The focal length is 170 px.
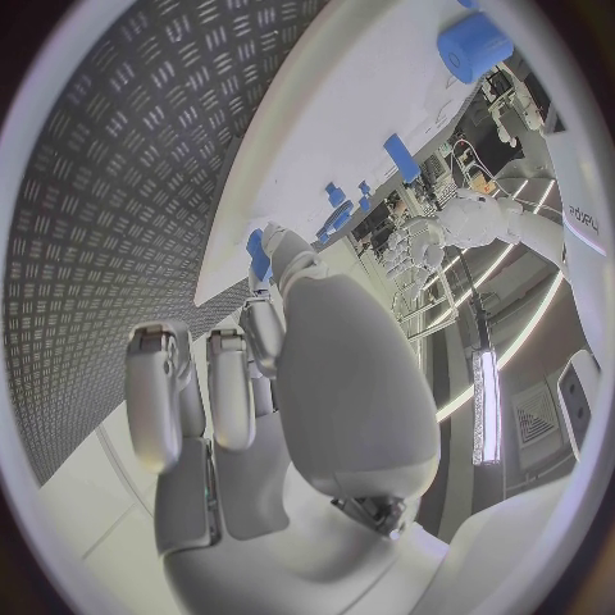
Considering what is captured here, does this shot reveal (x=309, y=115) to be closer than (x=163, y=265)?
Yes

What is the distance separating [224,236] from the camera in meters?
0.101

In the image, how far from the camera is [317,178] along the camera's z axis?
107mm

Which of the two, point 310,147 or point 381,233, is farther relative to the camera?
point 381,233

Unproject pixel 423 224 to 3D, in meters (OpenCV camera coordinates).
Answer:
(0.282, -0.154, 0.327)

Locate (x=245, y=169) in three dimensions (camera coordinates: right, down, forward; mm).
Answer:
(-26, -51, 68)

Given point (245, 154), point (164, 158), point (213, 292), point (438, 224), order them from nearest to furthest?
point (164, 158) → point (245, 154) → point (213, 292) → point (438, 224)

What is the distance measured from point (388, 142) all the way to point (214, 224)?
147 mm

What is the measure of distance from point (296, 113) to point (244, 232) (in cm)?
7.6

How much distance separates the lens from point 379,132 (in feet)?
0.309

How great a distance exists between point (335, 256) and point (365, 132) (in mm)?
1270

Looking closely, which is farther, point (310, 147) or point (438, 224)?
point (438, 224)

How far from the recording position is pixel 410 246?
1.132ft

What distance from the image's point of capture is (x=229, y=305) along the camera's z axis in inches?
10.05

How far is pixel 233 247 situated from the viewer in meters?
0.122

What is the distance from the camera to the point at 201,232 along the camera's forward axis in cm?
9.0

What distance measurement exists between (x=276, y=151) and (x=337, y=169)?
0.231ft

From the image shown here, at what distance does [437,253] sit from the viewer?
314mm

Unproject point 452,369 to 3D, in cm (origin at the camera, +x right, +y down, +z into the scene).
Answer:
(227.8, 75.1, 196.7)

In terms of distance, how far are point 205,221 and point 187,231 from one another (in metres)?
0.011

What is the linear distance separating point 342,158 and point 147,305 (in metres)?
0.158

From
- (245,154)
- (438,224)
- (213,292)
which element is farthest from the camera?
(438,224)

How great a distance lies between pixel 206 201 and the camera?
0.075 m
